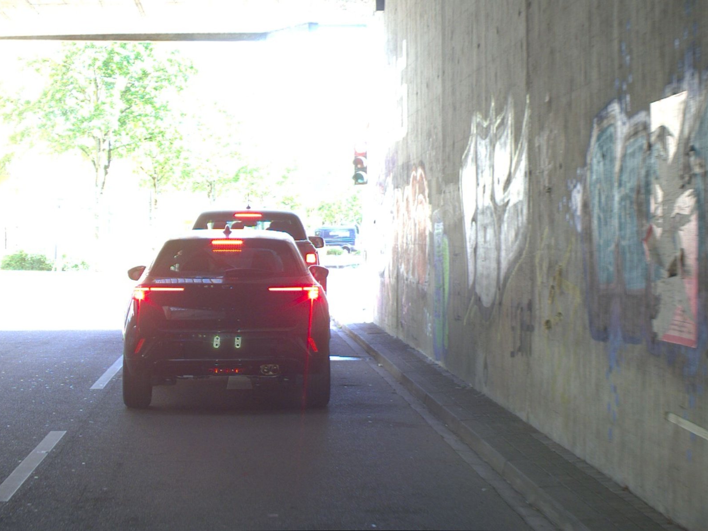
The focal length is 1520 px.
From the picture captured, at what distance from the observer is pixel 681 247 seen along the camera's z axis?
7.45 metres

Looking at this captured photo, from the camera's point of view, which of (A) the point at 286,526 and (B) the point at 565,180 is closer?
(A) the point at 286,526

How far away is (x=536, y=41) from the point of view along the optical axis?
1123cm

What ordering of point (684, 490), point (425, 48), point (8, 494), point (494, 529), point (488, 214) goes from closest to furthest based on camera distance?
point (684, 490)
point (494, 529)
point (8, 494)
point (488, 214)
point (425, 48)

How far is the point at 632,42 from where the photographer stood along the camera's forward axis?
8411 millimetres

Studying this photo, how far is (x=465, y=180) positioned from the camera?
15054 mm

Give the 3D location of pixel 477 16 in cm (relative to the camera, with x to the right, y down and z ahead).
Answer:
(116, -232, 1419)

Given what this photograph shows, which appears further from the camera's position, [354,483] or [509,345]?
[509,345]

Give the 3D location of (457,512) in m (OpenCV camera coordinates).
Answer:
(0.57, 1.36, 8.40)

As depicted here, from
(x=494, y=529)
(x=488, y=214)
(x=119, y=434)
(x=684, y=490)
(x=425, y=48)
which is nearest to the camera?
(x=684, y=490)

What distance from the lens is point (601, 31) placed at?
9149 millimetres

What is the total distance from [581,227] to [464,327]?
214 inches

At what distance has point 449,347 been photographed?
1622 cm

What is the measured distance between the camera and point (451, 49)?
1592 cm

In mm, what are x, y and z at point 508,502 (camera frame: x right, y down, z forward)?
(893, 1358, 8743)

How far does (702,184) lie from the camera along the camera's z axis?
7.06 m

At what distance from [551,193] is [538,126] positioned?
28.2 inches

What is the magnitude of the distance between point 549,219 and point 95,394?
209 inches

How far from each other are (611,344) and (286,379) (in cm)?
478

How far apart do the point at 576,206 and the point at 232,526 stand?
3.34 m

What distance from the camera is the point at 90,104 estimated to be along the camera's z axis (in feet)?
206

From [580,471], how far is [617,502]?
1062mm

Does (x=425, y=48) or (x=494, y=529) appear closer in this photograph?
(x=494, y=529)
